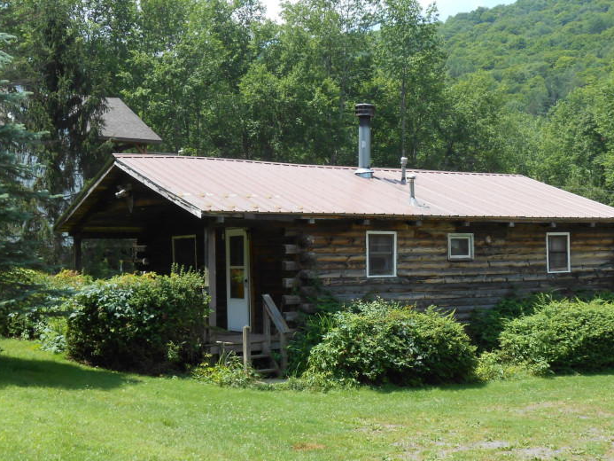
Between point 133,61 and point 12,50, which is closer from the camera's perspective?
point 12,50

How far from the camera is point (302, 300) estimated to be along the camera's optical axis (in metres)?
14.0

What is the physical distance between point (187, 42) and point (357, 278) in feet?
98.0

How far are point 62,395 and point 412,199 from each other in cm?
944

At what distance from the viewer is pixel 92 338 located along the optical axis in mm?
12421

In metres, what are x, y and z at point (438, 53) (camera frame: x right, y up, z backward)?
(7.47, 10.07, -40.65)

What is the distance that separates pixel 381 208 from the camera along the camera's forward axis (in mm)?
15065

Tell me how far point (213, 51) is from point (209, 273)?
30.3 metres

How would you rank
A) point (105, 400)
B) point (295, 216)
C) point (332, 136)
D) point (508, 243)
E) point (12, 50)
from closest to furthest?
point (105, 400), point (295, 216), point (508, 243), point (12, 50), point (332, 136)

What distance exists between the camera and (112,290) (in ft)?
40.0

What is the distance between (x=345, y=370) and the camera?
1234 cm

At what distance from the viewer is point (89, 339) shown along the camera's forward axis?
40.9 feet

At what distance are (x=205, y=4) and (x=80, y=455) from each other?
41.4 m

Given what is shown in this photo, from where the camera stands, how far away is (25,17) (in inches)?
854

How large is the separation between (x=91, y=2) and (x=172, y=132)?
32.9ft

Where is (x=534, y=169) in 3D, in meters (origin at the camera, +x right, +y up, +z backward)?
(18.15, 4.84, -56.75)

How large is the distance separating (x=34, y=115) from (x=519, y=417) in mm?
19630

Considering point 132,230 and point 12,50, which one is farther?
point 12,50

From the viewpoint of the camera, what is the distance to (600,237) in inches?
736

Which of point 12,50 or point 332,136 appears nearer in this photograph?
point 12,50

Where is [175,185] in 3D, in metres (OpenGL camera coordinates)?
(-2.52, 0.86, -13.76)

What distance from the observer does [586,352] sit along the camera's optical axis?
558 inches

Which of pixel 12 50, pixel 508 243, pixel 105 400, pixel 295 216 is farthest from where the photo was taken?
pixel 12 50
